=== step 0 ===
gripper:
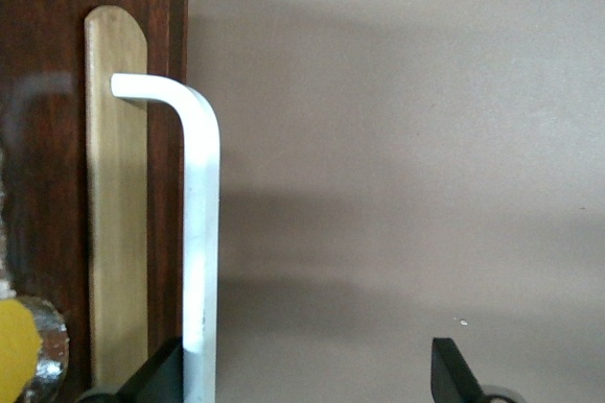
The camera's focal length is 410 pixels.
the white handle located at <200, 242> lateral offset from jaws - 3.4 centimetres to the left.
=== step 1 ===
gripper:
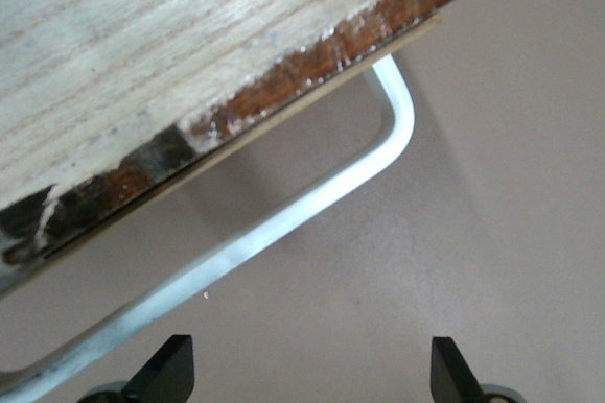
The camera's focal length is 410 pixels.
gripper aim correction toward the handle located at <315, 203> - 0.3 centimetres to the right / 6.6 centimetres up.
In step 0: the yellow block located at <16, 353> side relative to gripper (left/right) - Left.
